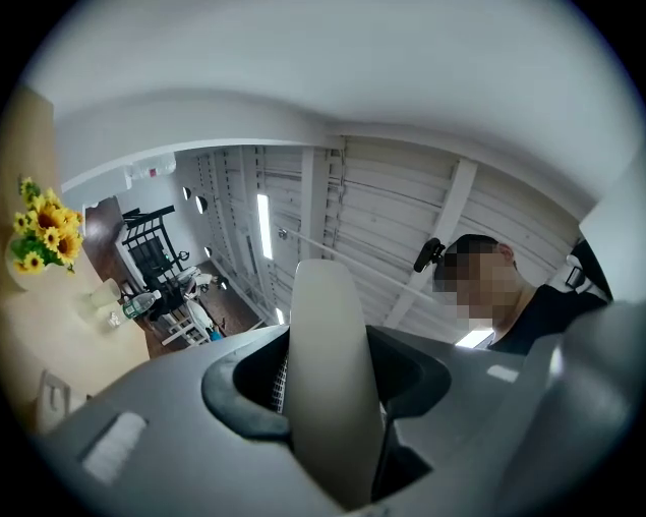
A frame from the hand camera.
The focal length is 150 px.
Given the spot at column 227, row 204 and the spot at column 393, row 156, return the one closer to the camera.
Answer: spot at column 393, row 156
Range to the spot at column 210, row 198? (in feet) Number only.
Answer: 14.4
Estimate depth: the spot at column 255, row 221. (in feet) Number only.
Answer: 11.4
